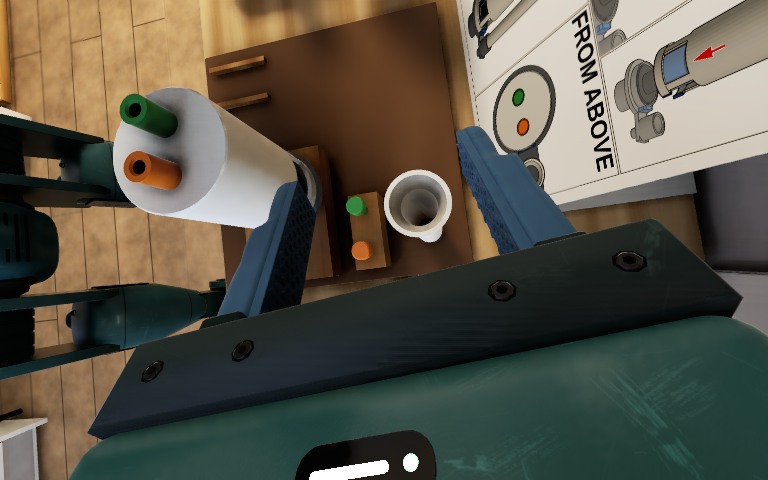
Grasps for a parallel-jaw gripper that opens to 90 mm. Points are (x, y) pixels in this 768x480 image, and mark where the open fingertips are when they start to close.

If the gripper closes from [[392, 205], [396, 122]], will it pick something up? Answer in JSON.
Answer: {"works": false, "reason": "finger_hits_object"}

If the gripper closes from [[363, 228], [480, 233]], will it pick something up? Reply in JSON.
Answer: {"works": true}

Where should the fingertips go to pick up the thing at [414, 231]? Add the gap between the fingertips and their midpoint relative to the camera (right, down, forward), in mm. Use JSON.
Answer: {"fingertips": [[378, 230], [465, 190]], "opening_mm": 58, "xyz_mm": [22, -18, 206]}

